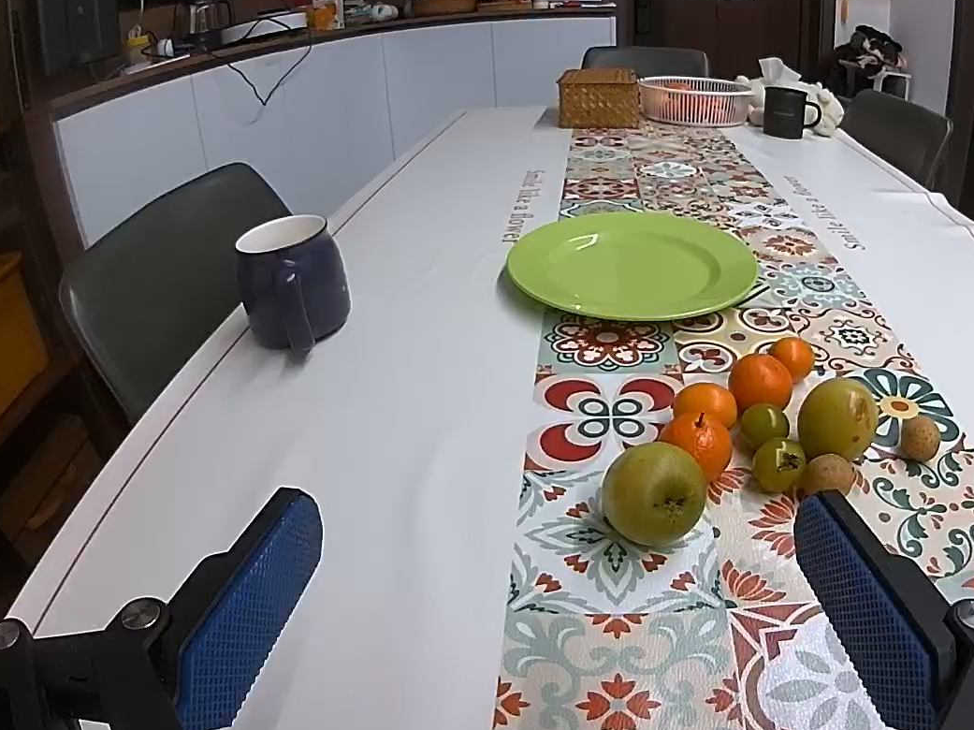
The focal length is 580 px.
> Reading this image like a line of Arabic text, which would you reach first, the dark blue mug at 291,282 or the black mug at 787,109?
The black mug.
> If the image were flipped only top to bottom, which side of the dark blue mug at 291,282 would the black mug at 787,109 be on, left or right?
Right.
